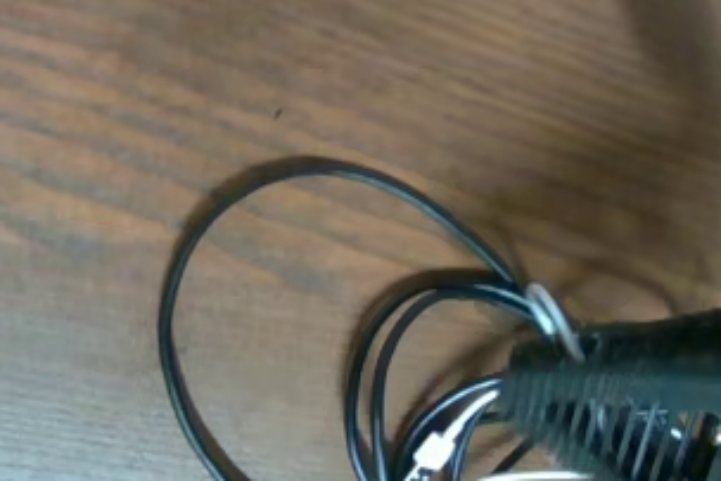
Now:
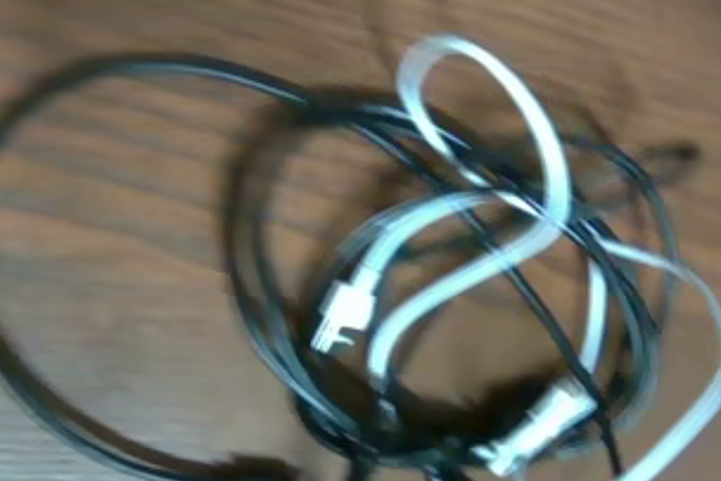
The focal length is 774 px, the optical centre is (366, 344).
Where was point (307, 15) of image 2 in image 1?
[365, 50]
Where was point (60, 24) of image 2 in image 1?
[148, 42]
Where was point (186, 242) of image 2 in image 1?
[237, 243]
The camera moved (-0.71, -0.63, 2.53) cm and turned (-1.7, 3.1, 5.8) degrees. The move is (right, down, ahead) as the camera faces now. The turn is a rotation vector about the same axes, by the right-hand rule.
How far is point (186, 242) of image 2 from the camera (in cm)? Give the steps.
Same point in image 1: (237, 243)
Lens distortion: small
Corrected for the turn = (237, 243) rotated by (1.7, -3.1, -5.8) degrees = (182, 234)
Parallax in y = 234 − 242 = -8 px, too small to triangulate
Depth by eye ≈ 25.2 cm
